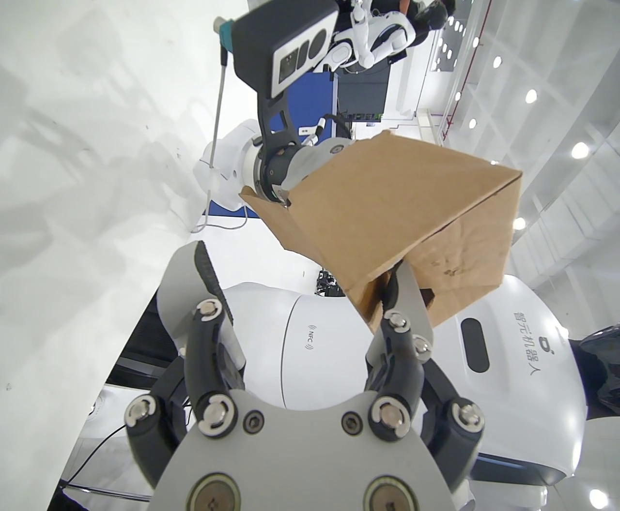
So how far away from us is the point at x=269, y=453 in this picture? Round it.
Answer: 0.05 metres
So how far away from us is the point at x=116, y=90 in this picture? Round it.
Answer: 0.21 metres
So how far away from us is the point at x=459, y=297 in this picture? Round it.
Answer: 0.13 metres
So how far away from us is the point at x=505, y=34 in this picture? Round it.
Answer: 4.01 metres
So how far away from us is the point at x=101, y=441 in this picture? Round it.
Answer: 0.57 metres
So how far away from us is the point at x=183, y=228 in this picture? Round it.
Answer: 0.33 metres
